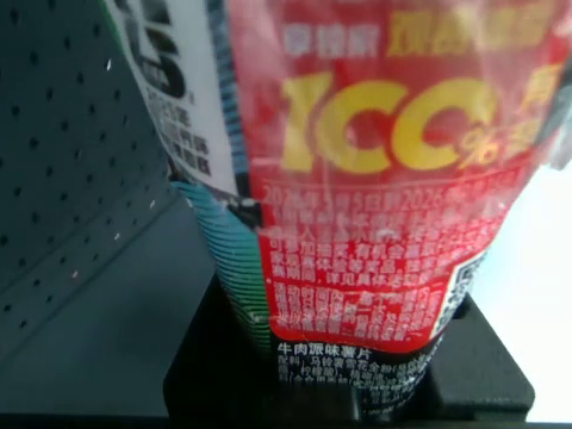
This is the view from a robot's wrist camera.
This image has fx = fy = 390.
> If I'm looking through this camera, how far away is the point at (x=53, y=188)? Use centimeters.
about 28.8 cm
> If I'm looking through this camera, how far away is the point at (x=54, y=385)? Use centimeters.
about 29.3 cm
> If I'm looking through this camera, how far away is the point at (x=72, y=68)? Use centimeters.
about 26.6 cm
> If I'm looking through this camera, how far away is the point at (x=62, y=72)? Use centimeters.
about 26.1 cm
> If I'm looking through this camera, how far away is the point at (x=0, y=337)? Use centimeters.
about 29.0 cm
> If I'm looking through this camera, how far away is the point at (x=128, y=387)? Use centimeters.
about 29.6 cm
